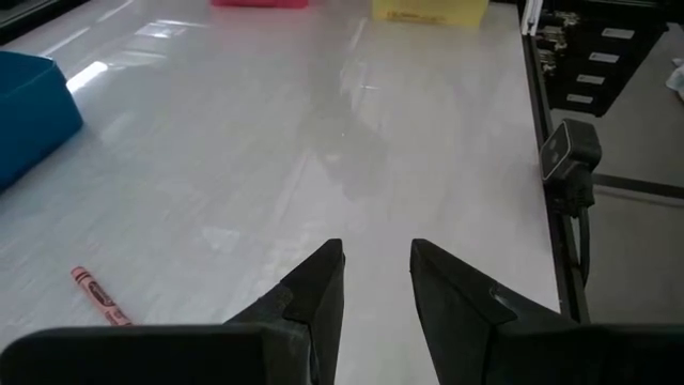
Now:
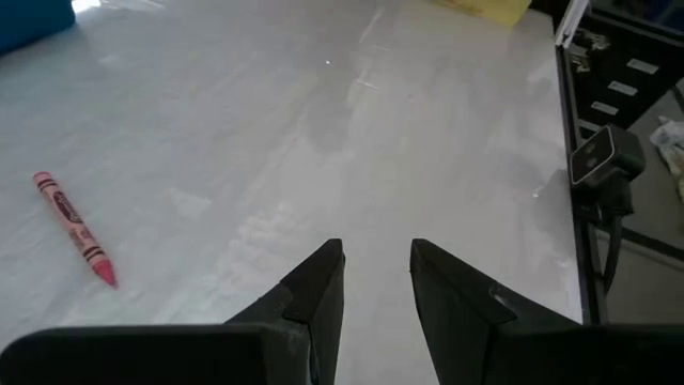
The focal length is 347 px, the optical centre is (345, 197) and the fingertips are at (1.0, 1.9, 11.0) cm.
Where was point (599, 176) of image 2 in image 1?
[563, 171]
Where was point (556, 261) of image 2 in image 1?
[536, 252]
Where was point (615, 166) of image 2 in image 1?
[573, 160]
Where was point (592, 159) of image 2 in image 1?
[555, 155]
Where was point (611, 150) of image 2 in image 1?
[568, 146]
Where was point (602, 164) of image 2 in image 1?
[562, 160]
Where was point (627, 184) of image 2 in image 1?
[589, 174]
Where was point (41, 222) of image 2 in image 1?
[83, 311]
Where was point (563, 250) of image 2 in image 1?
[541, 242]
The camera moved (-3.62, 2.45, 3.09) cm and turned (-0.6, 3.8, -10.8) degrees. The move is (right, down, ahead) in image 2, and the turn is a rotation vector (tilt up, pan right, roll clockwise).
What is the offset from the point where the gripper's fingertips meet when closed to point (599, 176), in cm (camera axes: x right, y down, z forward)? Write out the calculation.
In image 1: (563, 171)
Lens distortion: small
Corrected for the turn = (563, 171) rotated by (0.6, -3.8, 10.8) degrees = (534, 206)
Parallax in x = 534 − 599 = -65 px
Pixels from centre = 534 − 345 = 189 px
Depth = (focal length × move right − pixels from centre × move ahead) ÷ parallax = (347 × (-3.62) − 189 × 3.09) ÷ (-65) = (-1256.14 − 584.01) ÷ (-65) = -1840.15 ÷ (-65) = 28.3 cm
Right of the camera ≈ 21.0 cm
Down from the camera ≈ -1.7 cm
From the fingertips = (right, down, depth) − fingertips = (21.0, -1.7, 28.3) − (1.0, 1.9, 11.0) = (20.0, -3.6, 17.3) cm
If I closed now, would that point be between the fingertips? no
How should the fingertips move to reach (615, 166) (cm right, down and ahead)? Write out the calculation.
In image 1: (573, 160)
Lens distortion: small
Corrected for the turn = (573, 160) rotated by (0.6, -3.8, 10.8) degrees = (545, 197)
Parallax in x = 545 − 615 = -70 px
Pixels from centre = 545 − 345 = 200 px
Depth = (focal length × move right − pixels from centre × move ahead) ÷ parallax = (347 × (-3.62) − 200 × 3.09) ÷ (-70) = (-1256.14 − 618) ÷ (-70) = -1874.14 ÷ (-70) = 26.8 cm
Right of the camera ≈ 21.1 cm
Down from the camera ≈ -2.4 cm
From the fingertips = (right, down, depth) − fingertips = (21.1, -2.4, 26.8) − (1.0, 1.9, 11.0) = (20.1, -4.3, 15.8) cm
If I closed now, would that point be between the fingertips? no
